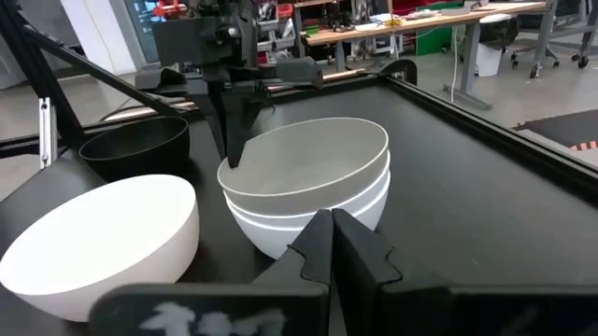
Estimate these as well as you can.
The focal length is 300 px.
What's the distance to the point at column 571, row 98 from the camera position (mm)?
2420 mm
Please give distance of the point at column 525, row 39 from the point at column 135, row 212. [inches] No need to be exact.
187 in
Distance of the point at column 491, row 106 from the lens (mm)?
2477 mm
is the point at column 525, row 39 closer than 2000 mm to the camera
no
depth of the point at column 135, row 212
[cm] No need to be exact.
35 cm
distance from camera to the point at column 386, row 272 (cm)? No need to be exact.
6 cm
